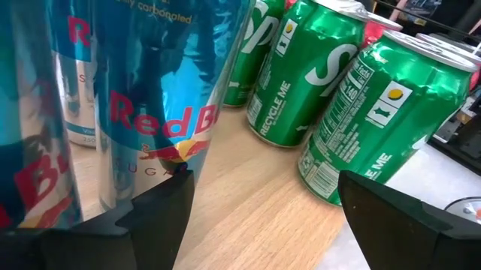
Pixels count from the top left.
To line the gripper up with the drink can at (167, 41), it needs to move 32 mm left.
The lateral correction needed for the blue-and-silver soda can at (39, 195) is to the left.
